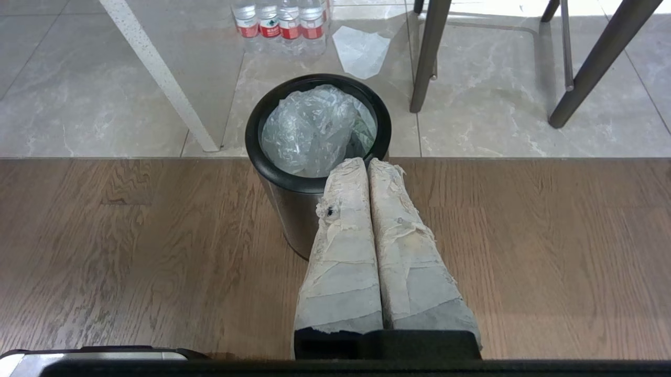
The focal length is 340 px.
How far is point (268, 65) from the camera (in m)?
1.026
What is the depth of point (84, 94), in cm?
101.7
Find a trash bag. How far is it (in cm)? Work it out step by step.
Position in the image: (320, 129)
Opposite edges: (267, 156), (364, 105)
Size in pixels = sqrt((364 - 267)^2 + (156 - 105)^2) = 110 px
Real size: about 17.1 cm
Distance from the camera = focal length * real size / size in pixels = 340 * 17.1 / 110 = 52.9 cm
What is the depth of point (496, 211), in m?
0.760
